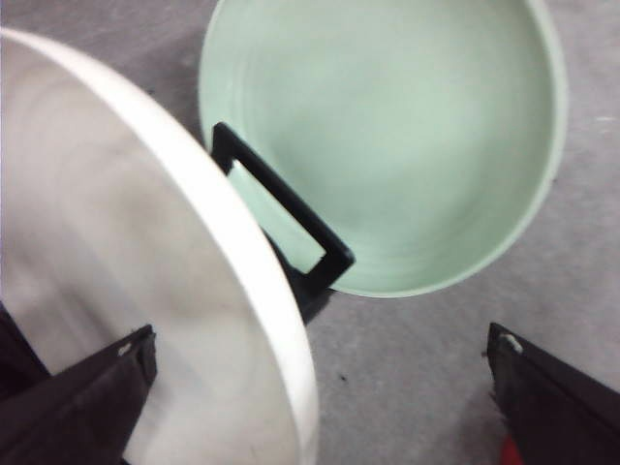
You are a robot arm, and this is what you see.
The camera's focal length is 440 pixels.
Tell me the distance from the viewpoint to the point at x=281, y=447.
Approximately 170 millimetres
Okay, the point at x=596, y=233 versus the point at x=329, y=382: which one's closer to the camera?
The point at x=329, y=382
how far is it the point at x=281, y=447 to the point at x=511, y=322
Approximately 221 millimetres
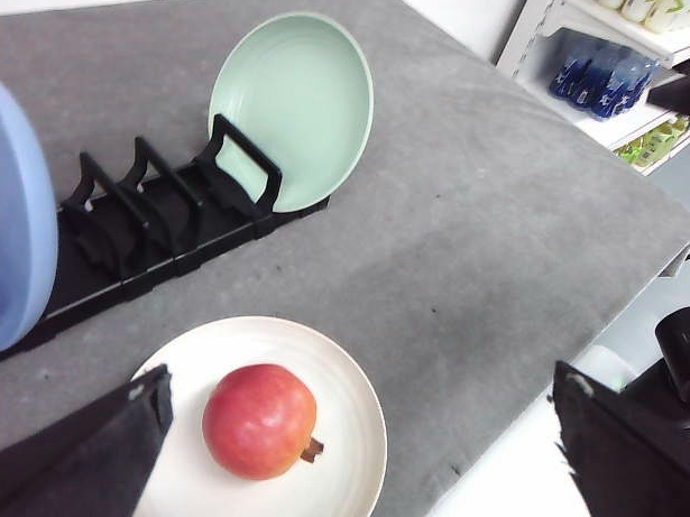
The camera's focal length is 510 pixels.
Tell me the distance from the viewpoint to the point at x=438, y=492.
Approximately 409 millimetres
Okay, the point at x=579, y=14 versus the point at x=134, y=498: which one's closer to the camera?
The point at x=134, y=498
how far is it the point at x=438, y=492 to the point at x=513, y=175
Approximately 475 millimetres
